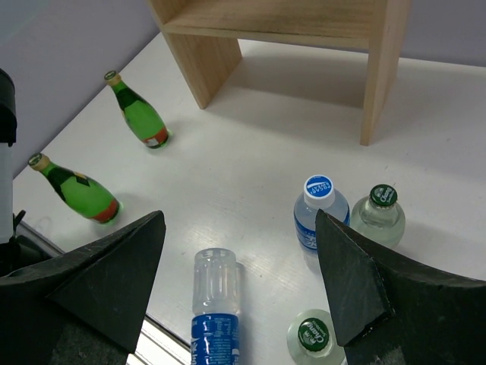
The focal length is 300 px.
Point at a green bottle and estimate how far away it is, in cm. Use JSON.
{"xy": [146, 123], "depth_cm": 62.7}
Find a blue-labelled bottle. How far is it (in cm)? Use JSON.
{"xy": [215, 336], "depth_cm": 38.4}
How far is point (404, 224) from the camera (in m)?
0.35
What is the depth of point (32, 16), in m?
0.70
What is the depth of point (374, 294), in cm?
7.6
